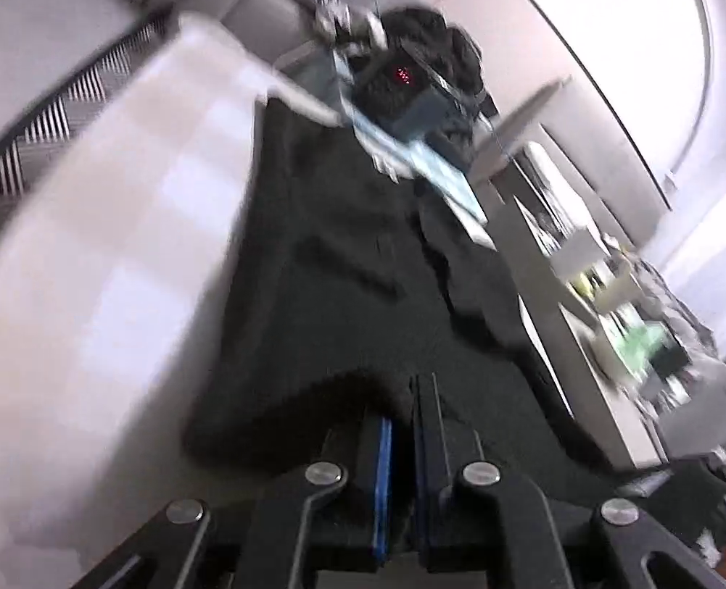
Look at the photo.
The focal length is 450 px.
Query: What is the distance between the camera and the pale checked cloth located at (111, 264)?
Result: 0.25 m
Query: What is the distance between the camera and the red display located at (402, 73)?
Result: 1.23 m
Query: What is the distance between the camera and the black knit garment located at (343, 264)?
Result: 0.40 m
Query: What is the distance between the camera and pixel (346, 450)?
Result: 0.09 m
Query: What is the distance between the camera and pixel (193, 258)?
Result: 0.31 m
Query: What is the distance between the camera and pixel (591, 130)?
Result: 3.10 m
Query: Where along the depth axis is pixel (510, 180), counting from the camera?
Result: 3.05 m
